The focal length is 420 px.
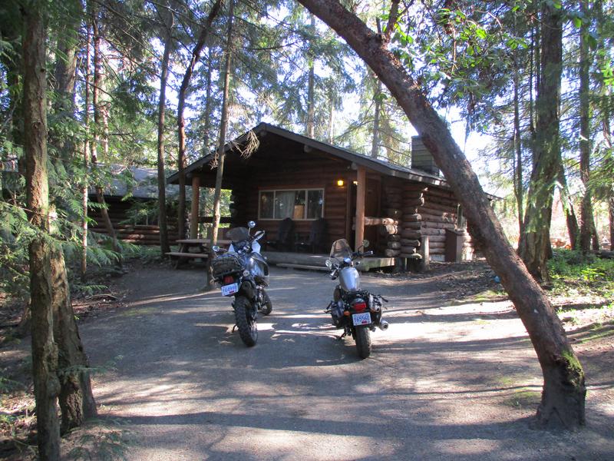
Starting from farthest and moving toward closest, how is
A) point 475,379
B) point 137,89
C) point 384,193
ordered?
point 384,193
point 137,89
point 475,379

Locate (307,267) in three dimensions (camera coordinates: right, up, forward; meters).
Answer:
(0.01, -1.09, 12.36)

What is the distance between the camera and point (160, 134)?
13.5 metres

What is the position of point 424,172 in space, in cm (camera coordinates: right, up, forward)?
(416, 204, 1489)

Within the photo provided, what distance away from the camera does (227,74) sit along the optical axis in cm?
913

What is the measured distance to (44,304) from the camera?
9.66 feet

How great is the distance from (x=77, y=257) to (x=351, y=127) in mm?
23038

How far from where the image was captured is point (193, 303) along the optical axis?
7.95 meters

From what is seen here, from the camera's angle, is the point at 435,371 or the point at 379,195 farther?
the point at 379,195

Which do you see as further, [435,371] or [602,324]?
[602,324]

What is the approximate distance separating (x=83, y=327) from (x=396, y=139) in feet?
81.1

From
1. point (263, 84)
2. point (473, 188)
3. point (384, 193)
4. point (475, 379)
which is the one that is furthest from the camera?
point (384, 193)

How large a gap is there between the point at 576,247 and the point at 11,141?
17.6m

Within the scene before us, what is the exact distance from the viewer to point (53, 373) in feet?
9.74

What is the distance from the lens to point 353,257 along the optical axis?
5.61 metres

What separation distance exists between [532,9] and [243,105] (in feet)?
22.2

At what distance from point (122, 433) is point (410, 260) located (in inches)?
457

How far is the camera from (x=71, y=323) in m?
3.46

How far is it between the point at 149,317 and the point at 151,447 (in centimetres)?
407

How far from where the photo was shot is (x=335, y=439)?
3.21m

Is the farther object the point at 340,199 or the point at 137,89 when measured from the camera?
the point at 340,199

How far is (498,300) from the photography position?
808 cm

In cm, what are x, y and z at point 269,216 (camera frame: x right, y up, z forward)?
(-144, 55, 1638)
